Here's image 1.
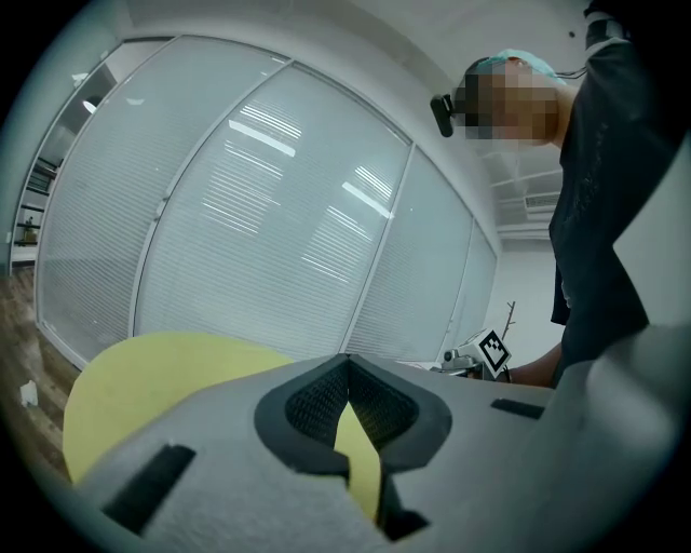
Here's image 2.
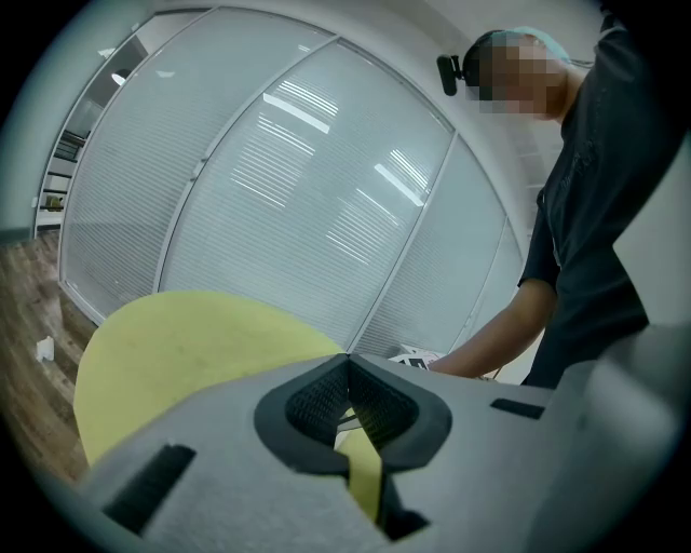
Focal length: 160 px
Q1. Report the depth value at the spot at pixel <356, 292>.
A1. Close to 857 mm.

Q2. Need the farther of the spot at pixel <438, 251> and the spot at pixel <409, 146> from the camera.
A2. The farther one is the spot at pixel <438, 251>.

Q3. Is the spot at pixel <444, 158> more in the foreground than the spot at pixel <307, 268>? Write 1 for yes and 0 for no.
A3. 0

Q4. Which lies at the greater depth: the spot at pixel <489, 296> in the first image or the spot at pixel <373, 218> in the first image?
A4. The spot at pixel <489, 296> in the first image is deeper.

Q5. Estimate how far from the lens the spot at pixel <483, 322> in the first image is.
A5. Its depth is about 1807 mm.

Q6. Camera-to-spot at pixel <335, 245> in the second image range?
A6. Roughly 768 mm from the viewpoint.

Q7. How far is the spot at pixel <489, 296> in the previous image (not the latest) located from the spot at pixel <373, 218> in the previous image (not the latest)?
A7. It comes to 2167 mm.

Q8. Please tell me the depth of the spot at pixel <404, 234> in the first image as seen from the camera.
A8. The spot at pixel <404, 234> in the first image sits about 1024 mm away.

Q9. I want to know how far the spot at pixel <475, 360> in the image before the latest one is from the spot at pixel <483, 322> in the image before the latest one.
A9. That's roughly 2390 mm.

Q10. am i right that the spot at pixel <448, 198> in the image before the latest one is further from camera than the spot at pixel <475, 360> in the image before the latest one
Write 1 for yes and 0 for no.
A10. 1

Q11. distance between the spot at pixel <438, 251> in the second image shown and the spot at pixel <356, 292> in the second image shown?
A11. About 623 mm.

